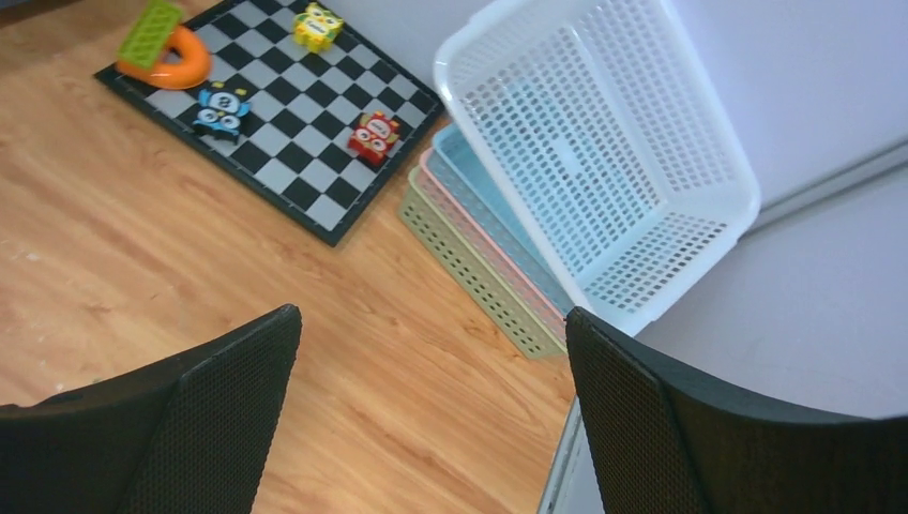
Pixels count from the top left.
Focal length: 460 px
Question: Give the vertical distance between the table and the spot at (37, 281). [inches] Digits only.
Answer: 0.0

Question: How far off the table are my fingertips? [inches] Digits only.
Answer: 15.0

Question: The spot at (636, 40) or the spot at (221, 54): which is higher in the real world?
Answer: spot at (636, 40)

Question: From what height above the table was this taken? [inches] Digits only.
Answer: 20.1

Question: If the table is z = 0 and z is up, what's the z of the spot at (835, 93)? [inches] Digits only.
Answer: 14.2

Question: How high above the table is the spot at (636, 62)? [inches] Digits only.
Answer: 10.5

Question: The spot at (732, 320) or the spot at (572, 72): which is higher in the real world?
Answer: spot at (572, 72)

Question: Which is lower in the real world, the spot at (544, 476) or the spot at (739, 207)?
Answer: spot at (544, 476)

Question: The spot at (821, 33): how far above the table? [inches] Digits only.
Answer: 15.3

